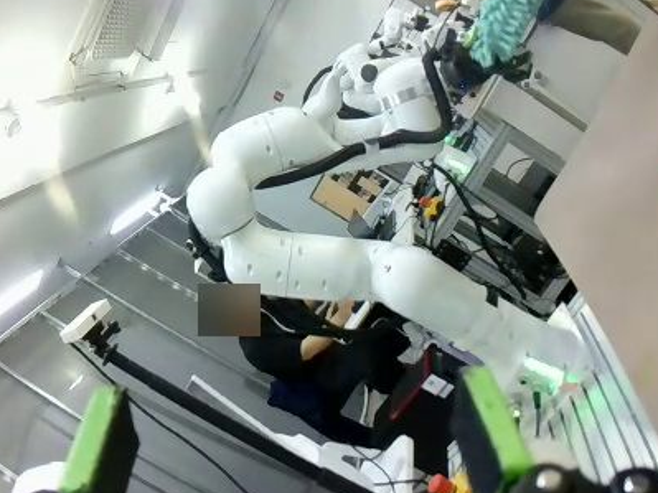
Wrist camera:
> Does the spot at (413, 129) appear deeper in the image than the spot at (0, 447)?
no
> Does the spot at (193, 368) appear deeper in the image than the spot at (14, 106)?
yes
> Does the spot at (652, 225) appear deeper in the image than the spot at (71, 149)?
no
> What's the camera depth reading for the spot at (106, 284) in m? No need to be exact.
~4.3 m
